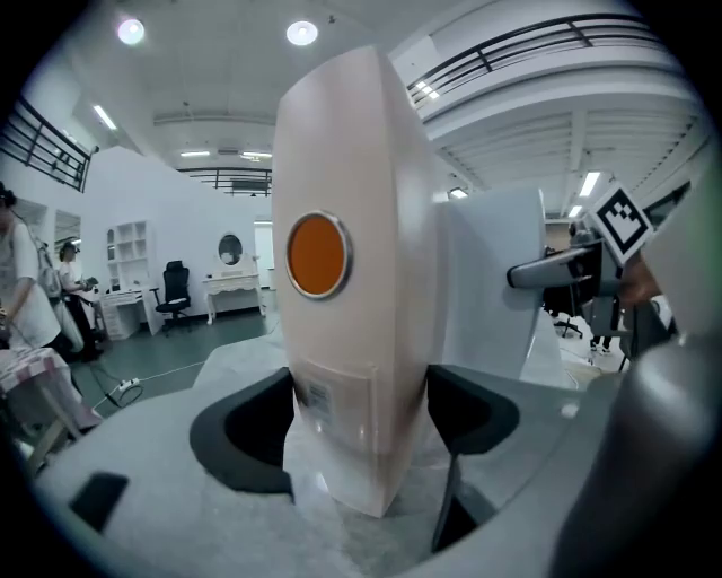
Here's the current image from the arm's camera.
depth of the spot at (449, 159)	2.17 meters
depth of the spot at (261, 145)	5.14 meters
depth of the spot at (246, 142)	4.75 meters
depth of the spot at (446, 177)	2.92 meters
depth of the spot at (460, 165)	2.37 meters
depth of the spot at (245, 265)	2.80 meters
the spot at (225, 213) distance from the spot at (245, 265)	1.07 meters
